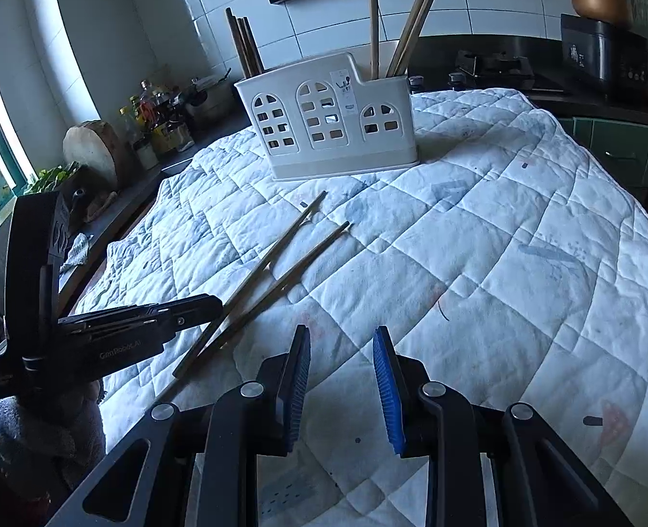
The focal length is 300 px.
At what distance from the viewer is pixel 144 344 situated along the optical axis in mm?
139

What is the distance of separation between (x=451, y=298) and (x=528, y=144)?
0.882 ft

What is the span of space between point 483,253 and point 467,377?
0.101 meters

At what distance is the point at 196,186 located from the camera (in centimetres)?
47.3

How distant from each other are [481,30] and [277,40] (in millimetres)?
779

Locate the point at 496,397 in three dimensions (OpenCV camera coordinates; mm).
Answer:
(92, 73, 129)

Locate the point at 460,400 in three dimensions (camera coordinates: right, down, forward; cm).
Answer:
(3.6, 3.7, 6.8)

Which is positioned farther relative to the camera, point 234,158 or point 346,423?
point 234,158

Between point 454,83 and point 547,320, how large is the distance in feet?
2.277

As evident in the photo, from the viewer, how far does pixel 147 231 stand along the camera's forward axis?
431 mm

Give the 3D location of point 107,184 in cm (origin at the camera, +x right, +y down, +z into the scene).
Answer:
(-73.1, -26.1, 77.9)

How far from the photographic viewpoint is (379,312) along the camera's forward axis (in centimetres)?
19.5

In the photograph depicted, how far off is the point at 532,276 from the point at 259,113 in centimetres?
32.6

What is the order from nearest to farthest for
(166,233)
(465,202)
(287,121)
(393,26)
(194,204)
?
(465,202) < (287,121) < (166,233) < (194,204) < (393,26)

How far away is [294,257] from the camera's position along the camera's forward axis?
259 millimetres

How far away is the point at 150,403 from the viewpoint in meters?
0.187

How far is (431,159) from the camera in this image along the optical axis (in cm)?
32.0

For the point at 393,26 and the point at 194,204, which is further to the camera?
the point at 393,26

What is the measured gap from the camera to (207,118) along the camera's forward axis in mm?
956

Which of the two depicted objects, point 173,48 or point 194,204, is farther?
point 173,48

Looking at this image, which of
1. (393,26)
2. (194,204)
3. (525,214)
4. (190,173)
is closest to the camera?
(525,214)

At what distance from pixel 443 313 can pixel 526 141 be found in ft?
0.957

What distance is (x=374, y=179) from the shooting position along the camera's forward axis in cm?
31.9
